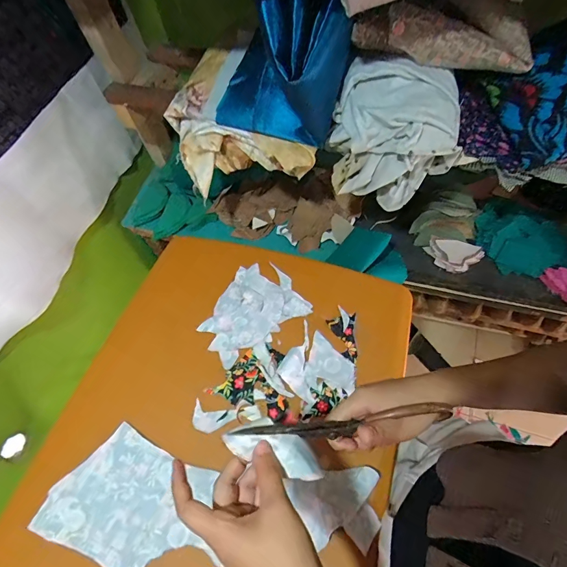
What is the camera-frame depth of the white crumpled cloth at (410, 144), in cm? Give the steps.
Edges: (396, 57), (396, 210)
Physical size parallel to the image plane ≈ 24.0 cm
Size in the image = 210 - 57 = 153 px
Focal length ≈ 360 px
Distance = focal length · physical size / size in the image = 360 · 24.0 / 153 = 56.5 cm
